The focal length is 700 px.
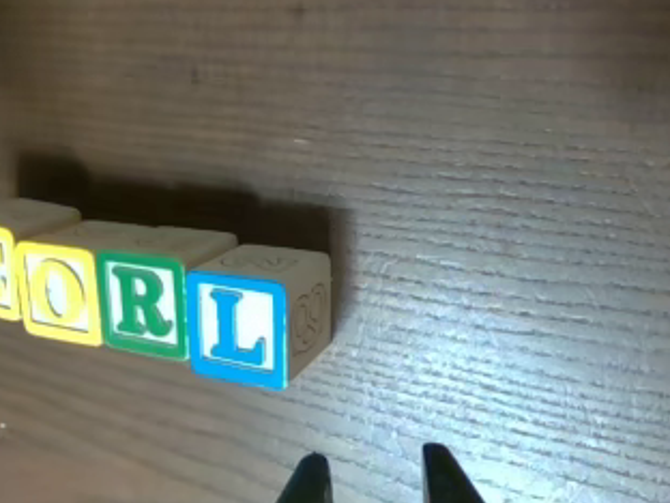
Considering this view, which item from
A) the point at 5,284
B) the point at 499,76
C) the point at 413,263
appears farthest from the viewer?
the point at 5,284

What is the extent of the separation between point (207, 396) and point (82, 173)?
8.5 centimetres

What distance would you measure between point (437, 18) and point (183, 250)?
92mm

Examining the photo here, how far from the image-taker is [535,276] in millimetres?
182

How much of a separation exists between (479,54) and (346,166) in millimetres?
47

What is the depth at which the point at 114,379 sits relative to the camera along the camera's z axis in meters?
0.249

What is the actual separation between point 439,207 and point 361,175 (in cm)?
2.3

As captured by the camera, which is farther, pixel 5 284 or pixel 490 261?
pixel 5 284

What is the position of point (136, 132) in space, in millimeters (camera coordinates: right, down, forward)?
(-62, -37, 219)

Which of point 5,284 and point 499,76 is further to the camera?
point 5,284

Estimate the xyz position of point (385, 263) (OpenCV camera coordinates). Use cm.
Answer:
(1.5, 0.3, 19.8)

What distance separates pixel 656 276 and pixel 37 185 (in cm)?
19.7

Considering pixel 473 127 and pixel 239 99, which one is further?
pixel 239 99

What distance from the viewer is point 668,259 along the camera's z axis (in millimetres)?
169

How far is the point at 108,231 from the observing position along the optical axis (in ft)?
0.715

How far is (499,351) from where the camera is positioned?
0.628 ft

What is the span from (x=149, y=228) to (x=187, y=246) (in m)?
0.026

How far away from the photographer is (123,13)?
0.211 metres

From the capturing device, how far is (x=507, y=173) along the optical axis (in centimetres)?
17.9

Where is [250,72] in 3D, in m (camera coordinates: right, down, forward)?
(-0.024, -0.051, 0.199)

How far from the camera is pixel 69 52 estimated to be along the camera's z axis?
222mm

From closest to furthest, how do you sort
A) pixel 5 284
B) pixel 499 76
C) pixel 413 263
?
pixel 499 76 < pixel 413 263 < pixel 5 284

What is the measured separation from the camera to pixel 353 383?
0.212 metres
